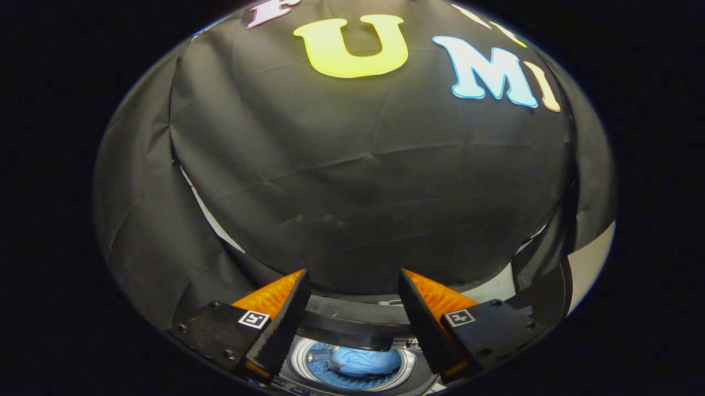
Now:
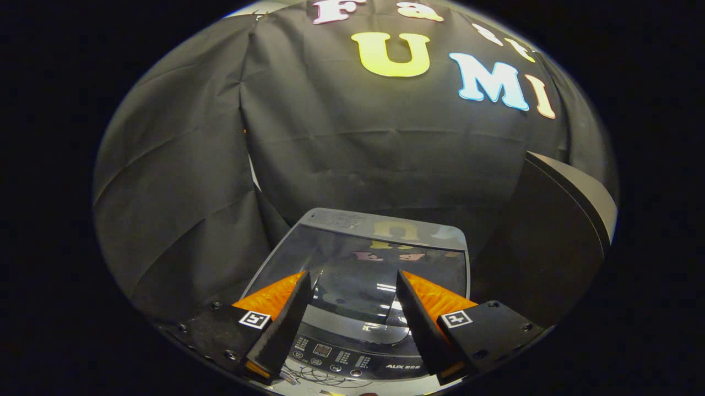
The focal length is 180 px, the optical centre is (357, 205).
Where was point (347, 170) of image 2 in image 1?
[320, 212]
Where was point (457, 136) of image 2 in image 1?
[454, 150]
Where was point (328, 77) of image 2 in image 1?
[268, 94]
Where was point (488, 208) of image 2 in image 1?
[490, 224]
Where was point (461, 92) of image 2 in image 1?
[456, 89]
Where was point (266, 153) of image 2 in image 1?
[222, 209]
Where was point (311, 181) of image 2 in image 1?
[282, 231]
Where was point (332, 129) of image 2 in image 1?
[288, 167]
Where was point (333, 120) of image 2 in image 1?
[287, 155]
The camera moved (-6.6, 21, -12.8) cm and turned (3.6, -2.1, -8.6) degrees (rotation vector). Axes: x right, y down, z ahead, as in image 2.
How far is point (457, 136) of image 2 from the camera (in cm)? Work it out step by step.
Same point in image 1: (454, 150)
Lens distortion: too large to triangulate
Depth by eye: about 61.5 cm
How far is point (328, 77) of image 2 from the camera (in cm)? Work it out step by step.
Same point in image 1: (268, 94)
Lens distortion: too large to triangulate
Depth by eye: about 51.9 cm
